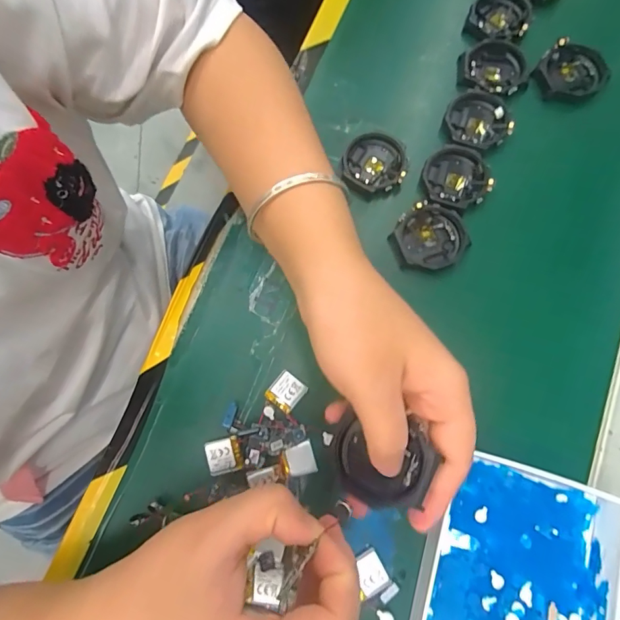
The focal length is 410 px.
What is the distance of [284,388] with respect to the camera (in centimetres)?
28.5

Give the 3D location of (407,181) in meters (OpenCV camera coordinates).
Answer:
(0.076, -0.102, 0.329)

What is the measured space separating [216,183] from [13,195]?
3.316 ft

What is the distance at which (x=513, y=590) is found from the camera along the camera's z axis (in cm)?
26.4

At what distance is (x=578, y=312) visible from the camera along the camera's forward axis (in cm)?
33.2

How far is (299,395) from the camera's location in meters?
0.285

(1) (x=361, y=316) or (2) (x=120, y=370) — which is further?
(2) (x=120, y=370)

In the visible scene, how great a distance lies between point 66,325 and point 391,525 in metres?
0.263

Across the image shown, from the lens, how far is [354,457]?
225mm

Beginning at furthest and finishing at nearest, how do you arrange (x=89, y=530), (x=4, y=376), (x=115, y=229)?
(x=115, y=229), (x=89, y=530), (x=4, y=376)

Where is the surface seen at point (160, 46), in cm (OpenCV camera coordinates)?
(-8.8, -15.5, 23.1)

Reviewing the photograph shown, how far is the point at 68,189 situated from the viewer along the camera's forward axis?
22.5 centimetres

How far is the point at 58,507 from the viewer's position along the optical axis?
15.69 inches

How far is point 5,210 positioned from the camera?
199mm

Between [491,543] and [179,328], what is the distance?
24.7cm

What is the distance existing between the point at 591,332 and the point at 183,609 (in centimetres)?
32.0

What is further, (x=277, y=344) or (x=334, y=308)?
(x=277, y=344)

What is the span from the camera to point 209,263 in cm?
30.9

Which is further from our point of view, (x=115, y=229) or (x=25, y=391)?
(x=115, y=229)

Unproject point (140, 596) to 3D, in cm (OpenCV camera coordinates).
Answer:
(-7.3, 12.3, 17.8)

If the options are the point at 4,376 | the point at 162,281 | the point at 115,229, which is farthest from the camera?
the point at 162,281

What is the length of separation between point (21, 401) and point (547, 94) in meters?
0.453

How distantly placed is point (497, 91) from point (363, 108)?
4.14 inches
